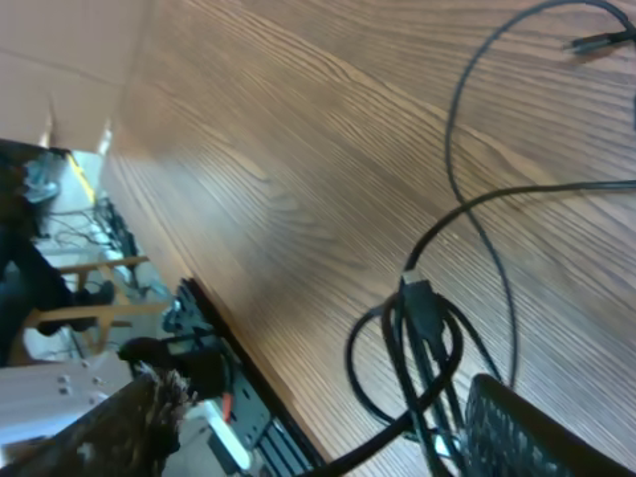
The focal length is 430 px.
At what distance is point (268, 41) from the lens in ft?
1.79

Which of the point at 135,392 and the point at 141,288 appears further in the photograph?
the point at 141,288

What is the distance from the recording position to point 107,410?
74mm

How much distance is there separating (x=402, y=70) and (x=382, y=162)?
0.09 m

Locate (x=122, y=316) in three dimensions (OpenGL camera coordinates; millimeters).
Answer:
(-978, -388, -2168)

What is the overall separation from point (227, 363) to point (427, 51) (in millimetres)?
420

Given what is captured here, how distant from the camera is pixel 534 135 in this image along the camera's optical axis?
0.33 m

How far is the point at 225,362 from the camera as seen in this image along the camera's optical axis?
1.773 feet

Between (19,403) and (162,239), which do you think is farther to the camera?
(162,239)

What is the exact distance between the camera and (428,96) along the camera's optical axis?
0.39 metres

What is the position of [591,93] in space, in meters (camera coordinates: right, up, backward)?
(0.198, 0.105, -0.303)

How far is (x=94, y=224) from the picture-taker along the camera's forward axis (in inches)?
128.64

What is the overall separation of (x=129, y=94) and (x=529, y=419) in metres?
0.89

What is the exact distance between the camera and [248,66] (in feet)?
1.87

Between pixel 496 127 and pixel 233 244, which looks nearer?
pixel 496 127

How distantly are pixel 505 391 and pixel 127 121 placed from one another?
2.839ft

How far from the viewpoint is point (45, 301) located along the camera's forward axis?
1.96m

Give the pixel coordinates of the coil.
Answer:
(424, 331)
